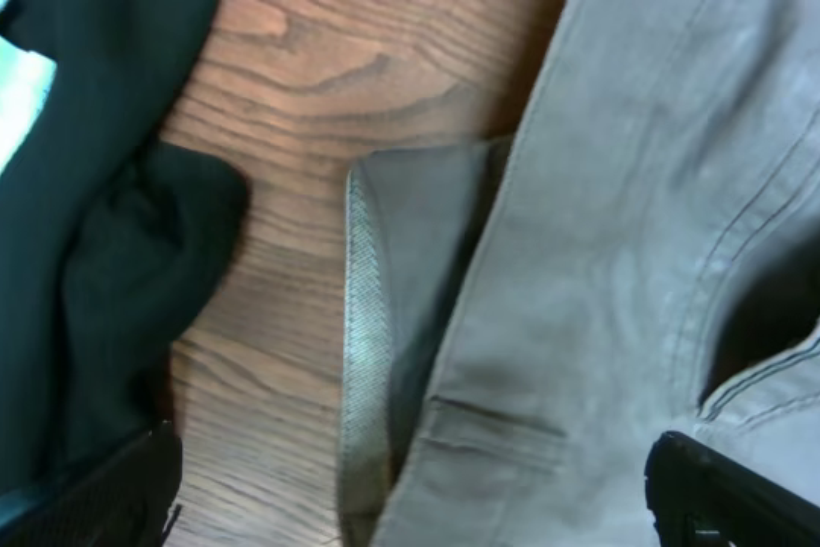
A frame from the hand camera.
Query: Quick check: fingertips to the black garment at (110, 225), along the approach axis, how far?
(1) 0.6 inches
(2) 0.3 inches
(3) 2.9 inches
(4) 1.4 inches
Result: (3)
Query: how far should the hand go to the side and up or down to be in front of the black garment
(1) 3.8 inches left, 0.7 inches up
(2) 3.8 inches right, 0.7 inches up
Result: (1)
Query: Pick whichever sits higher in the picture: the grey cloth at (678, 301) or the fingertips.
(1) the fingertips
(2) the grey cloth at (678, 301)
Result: (2)
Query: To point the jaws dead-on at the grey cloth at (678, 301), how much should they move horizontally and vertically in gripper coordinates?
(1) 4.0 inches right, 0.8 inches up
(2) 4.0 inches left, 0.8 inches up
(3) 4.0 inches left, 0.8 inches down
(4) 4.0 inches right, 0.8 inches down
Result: (4)
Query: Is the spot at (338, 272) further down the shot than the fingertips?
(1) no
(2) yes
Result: (1)
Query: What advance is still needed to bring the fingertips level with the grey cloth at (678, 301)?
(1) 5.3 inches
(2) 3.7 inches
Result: (2)
